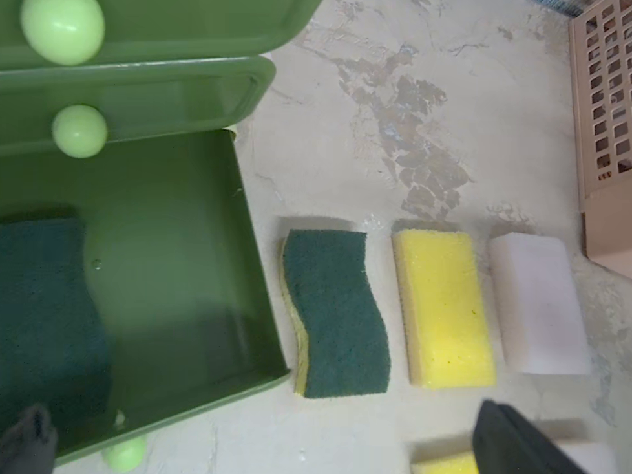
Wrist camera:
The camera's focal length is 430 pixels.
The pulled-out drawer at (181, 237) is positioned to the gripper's left.
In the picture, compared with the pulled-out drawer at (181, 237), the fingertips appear lower.
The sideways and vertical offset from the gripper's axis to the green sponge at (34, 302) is 14.1 centimeters left and 8.8 centimeters down.
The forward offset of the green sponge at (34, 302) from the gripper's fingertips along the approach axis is 13.8 centimeters.
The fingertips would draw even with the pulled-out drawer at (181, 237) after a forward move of 19.9 centimeters.
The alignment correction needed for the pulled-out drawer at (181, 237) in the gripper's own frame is 6.5 centimeters left and 8.4 centimeters down.
